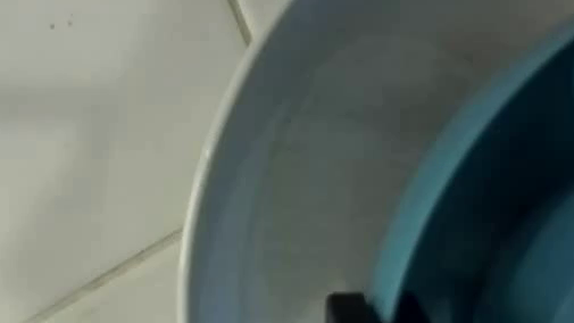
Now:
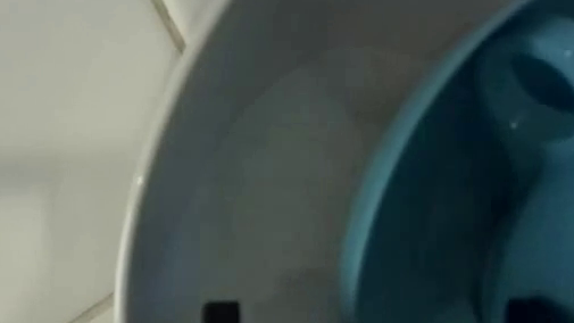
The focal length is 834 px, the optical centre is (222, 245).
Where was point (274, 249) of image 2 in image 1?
[307, 209]
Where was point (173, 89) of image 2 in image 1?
[245, 61]
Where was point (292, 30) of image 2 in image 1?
[343, 17]
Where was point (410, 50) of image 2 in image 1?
[438, 42]
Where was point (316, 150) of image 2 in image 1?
[350, 124]
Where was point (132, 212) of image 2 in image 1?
[202, 165]
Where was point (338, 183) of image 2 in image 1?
[365, 155]
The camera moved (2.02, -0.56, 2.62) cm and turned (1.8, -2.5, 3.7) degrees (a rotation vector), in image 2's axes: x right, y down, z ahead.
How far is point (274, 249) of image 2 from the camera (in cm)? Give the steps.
In image 1: (307, 209)
Lens distortion: small
Corrected for the turn = (307, 209) rotated by (-1.8, 2.5, -3.7) degrees = (342, 228)
Parallax in x = 342 - 274 = 68 px
Pixels from centre = 342 - 222 = 120 px
Depth = (focal length * move right - pixels from centre * move ahead) / parallax = (834 * 2.02 - 120 * 2.62) / 68 = (1684.68 - 314.4) / 68 = 1370.28 / 68 = 20.2 cm
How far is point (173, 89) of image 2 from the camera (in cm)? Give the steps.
In image 1: (245, 61)
Lens distortion: small
Corrected for the turn = (245, 61) rotated by (-1.8, 2.5, -3.7) degrees = (270, 86)
Parallax in x = 270 - 173 = 97 px
Pixels from centre = 270 - 222 = 48 px
Depth = (focal length * move right - pixels from centre * move ahead) / parallax = (834 * 2.02 - 48 * 2.62) / 97 = (1684.68 - 125.76) / 97 = 1558.92 / 97 = 16.1 cm
